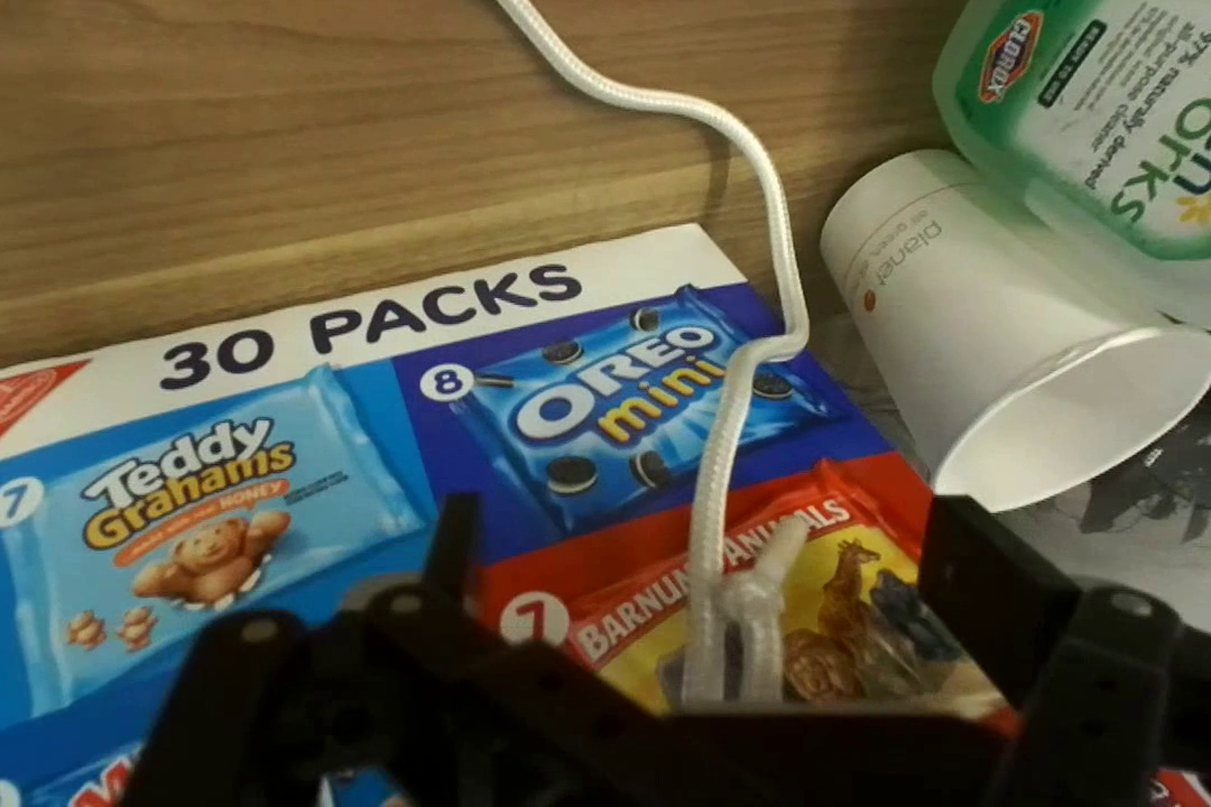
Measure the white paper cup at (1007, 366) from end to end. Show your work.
True size ~ 12.3 cm
Endpoints: (822, 236), (1131, 454)
Size in pixels = sqrt((1131 - 822)**2 + (454 - 236)**2) = 378 px
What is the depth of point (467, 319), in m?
0.255
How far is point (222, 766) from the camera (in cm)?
8.4
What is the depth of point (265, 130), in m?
0.228
